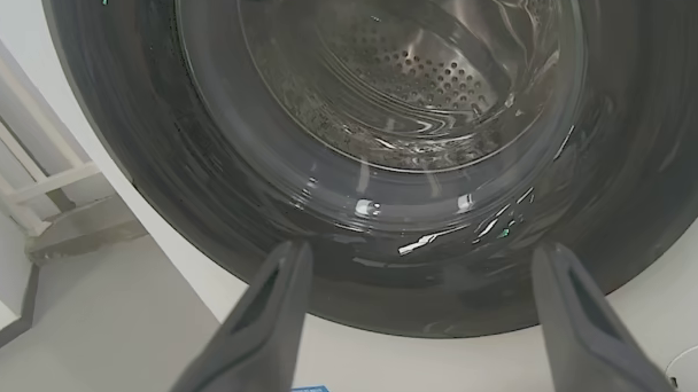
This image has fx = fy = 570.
the point at [93, 55] depth from viewpoint:
422 mm
door position in the image:
[682, 44]
the point at [299, 183] observed depth:
476 mm
